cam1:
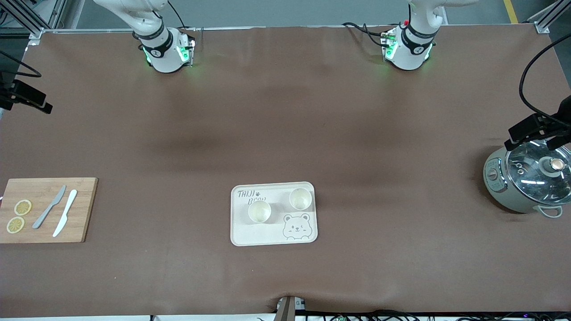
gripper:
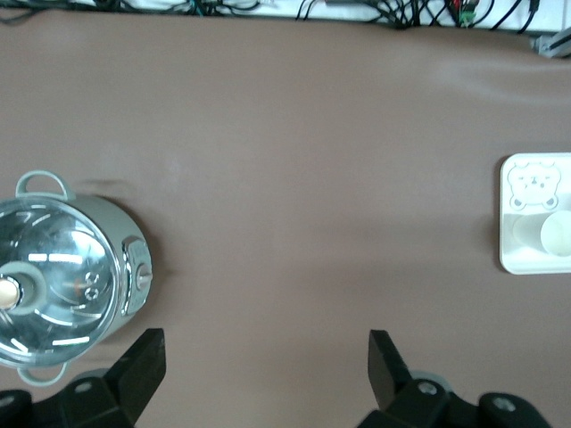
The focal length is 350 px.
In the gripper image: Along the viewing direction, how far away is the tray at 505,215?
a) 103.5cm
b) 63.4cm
b)
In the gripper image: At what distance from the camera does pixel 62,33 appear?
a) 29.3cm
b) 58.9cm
b)
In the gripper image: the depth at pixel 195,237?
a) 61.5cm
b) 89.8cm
a)
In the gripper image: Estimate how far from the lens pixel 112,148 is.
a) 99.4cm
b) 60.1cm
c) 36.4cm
b)
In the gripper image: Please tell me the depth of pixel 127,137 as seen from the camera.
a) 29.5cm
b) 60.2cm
b)
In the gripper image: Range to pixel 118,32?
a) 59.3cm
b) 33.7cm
a)
